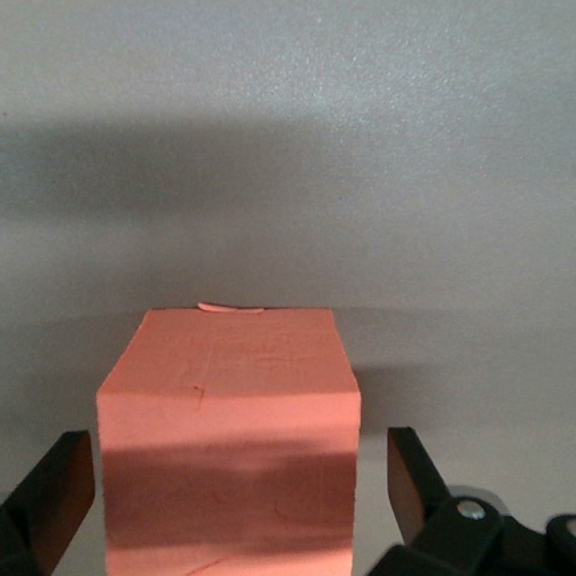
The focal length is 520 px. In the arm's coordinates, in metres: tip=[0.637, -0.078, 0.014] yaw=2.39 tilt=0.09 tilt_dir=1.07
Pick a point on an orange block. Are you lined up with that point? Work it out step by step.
Orange block: at (229, 409)
Spot straight below the gripper: (241, 446)
Error right in the picture ~ -0.001 m
Error up in the picture ~ 0.035 m
Picture right, in the arm's axes = (cos(yaw), sin(yaw)) = (cos(2.39), sin(2.39)) = (-0.731, 0.683)
Picture up, in the arm's axes = (-sin(yaw), cos(yaw)) = (-0.683, -0.731)
Move = error right * picture right + error up * picture up = -0.001 * (-0.731, 0.683) + 0.035 * (-0.683, -0.731) = (-0.023, -0.026) m
Target = tip + move = (0.637, -0.078) + (-0.023, -0.026) = (0.614, -0.104) m
Distance to move = sqrt((-0.023)**2 + (-0.026)**2) = 0.035 m
Lined up (within 0.02 m)? 0.035 >= 0.02, so no
